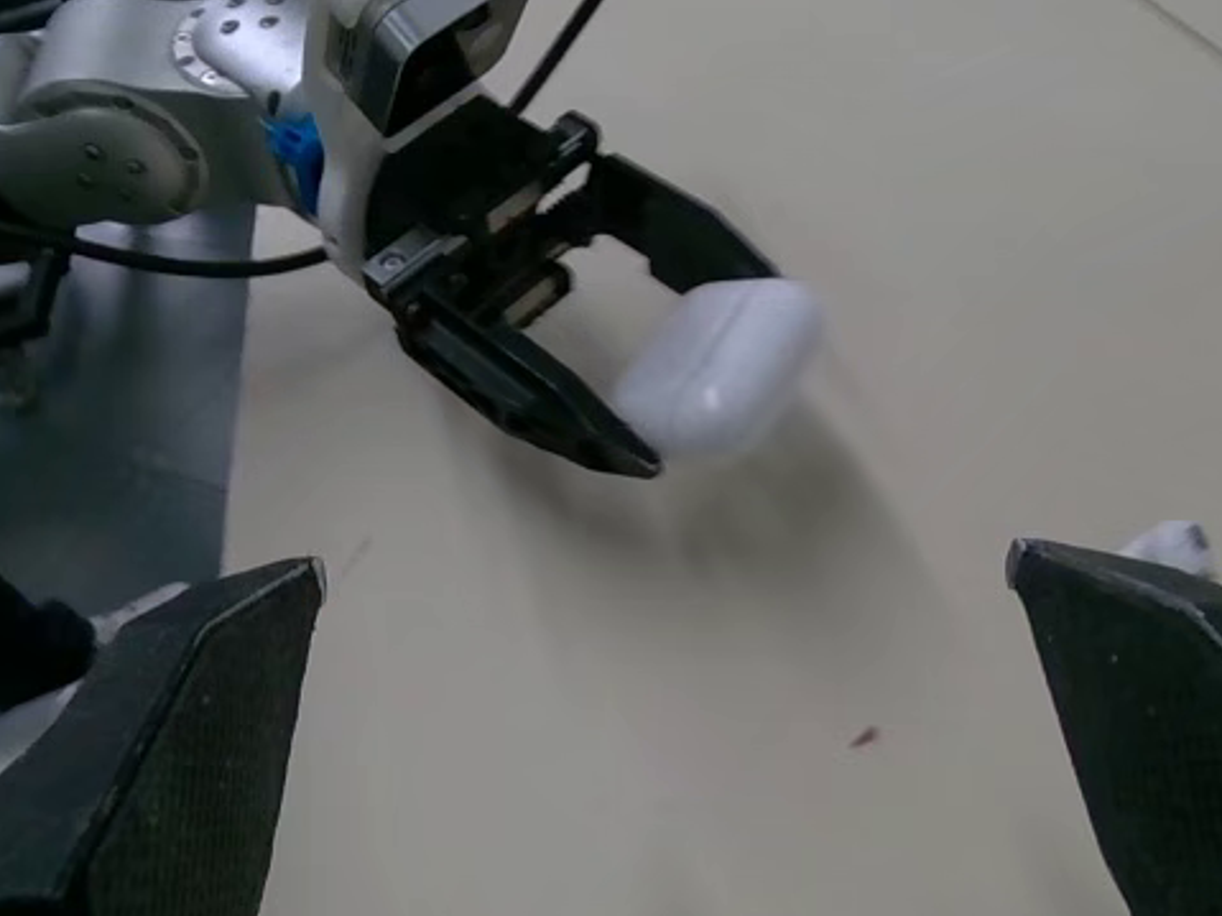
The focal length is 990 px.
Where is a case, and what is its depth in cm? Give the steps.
Pixel: (723, 361)
Edge pixels: (656, 451), (791, 281)
Apparent size = √((791 − 656)² + (451 − 281)²) = 217 px
True size ≈ 5.5 cm
Depth = focal length × true size ÷ apparent size = 990 × 5.5 ÷ 217 = 25.1 cm
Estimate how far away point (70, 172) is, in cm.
31.6
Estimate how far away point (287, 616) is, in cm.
9.1
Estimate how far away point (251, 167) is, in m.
0.309
